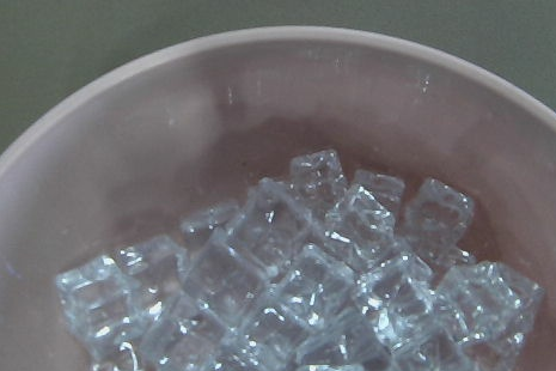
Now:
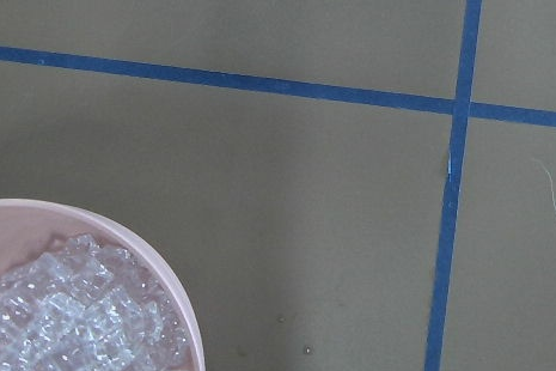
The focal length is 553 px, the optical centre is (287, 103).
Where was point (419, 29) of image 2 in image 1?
out of view
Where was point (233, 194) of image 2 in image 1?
[552, 98]
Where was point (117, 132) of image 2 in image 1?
out of view
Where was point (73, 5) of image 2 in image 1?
out of view
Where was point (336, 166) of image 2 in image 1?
out of view
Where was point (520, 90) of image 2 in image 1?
out of view
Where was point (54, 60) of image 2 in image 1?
out of view
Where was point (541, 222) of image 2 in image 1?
out of view
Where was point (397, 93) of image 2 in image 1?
out of view
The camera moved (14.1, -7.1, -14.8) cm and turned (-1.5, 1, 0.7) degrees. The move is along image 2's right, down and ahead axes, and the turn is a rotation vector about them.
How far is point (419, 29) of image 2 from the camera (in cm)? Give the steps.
Same point in image 1: out of view, so can't triangulate
Depth by eye ≈ 37.6 cm
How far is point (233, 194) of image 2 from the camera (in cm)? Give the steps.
Same point in image 1: (552, 98)
Lens distortion: small
With the camera's turn undone = (552, 98) rotated by (1.5, -1, -0.7) degrees = (540, 80)
Shift in x = 540 − 233 = 307 px
Pixels from centre = 540 − 287 = 253 px
Depth = (focal length × move right − pixels from centre × move ahead) ÷ shift = (553 × 14.1 − 253 × (-14.8)) ÷ 307 = (7797.3 − (-3744.4)) ÷ 307 = 11541.7 ÷ 307 = 37.6 cm
